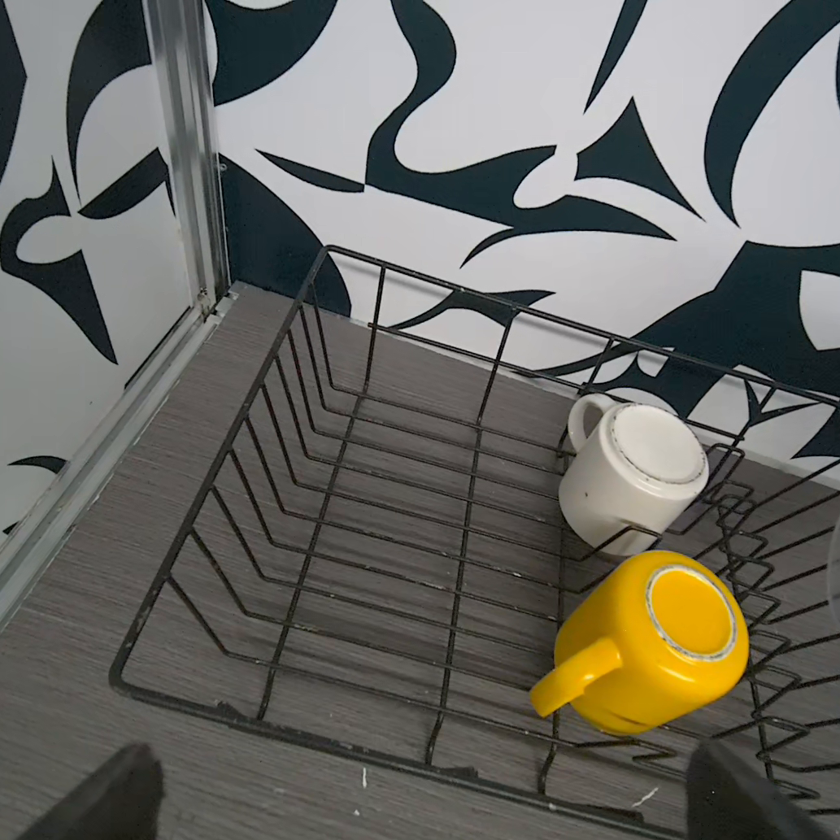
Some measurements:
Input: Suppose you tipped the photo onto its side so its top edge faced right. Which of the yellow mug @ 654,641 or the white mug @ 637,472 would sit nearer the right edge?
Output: the white mug
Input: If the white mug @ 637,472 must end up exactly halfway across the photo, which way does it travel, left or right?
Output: left
